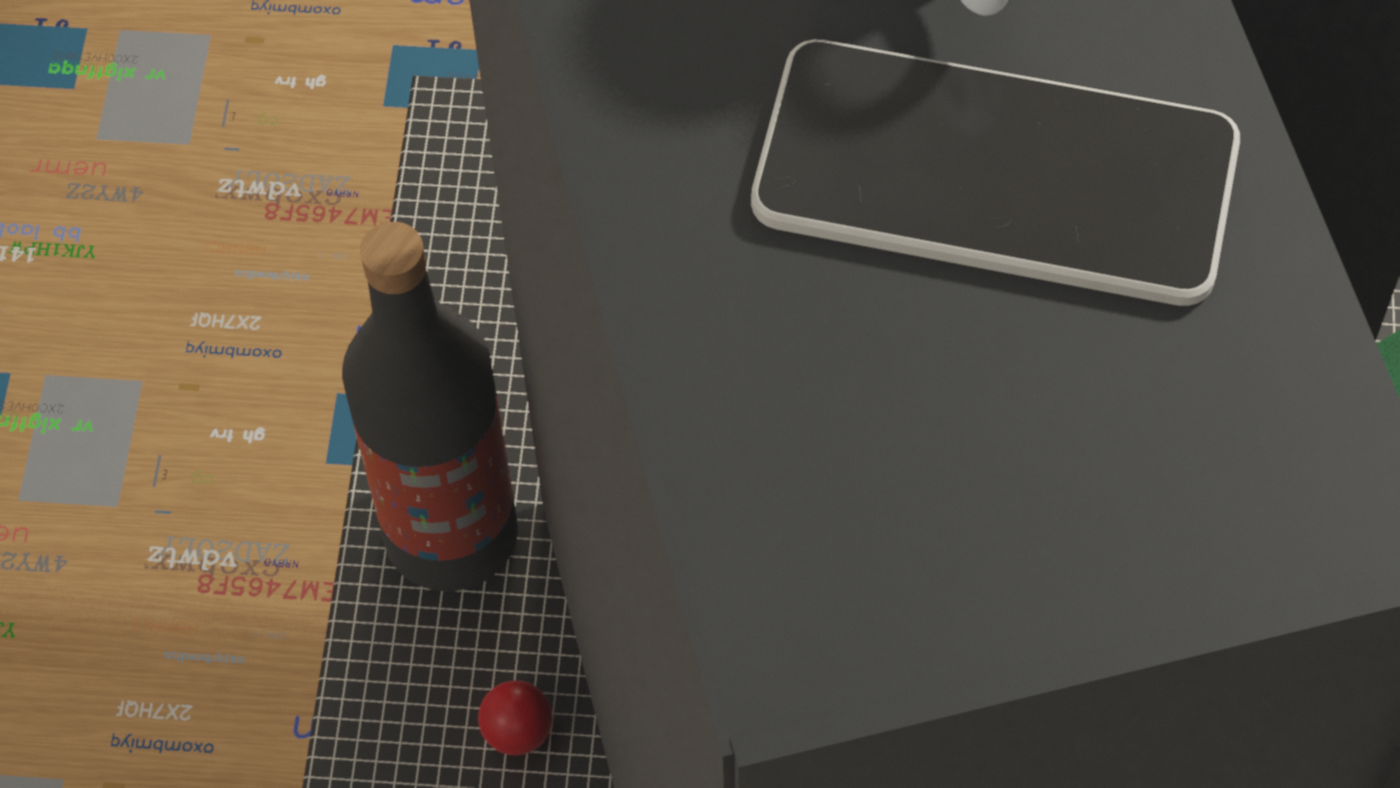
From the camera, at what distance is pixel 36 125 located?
2.521m

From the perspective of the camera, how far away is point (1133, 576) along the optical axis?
2.827ft

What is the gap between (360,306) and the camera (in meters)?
2.426

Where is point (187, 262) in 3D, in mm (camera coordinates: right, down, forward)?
(-431, -110, 2450)

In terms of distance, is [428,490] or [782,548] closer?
[782,548]

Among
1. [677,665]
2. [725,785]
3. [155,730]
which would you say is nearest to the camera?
[725,785]

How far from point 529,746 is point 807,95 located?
0.692 m

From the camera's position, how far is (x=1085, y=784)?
92.1cm

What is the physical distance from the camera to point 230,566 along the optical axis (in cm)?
231.2

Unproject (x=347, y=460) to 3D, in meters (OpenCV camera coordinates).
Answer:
(-0.285, 0.054, 2.356)

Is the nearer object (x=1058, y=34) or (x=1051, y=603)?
(x=1051, y=603)

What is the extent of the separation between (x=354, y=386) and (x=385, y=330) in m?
0.055

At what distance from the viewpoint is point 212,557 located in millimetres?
2316

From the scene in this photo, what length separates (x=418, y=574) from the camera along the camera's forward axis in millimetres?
1615

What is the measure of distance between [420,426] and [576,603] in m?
0.130

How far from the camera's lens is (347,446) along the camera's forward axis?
236.3 cm

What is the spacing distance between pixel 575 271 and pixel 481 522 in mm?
609
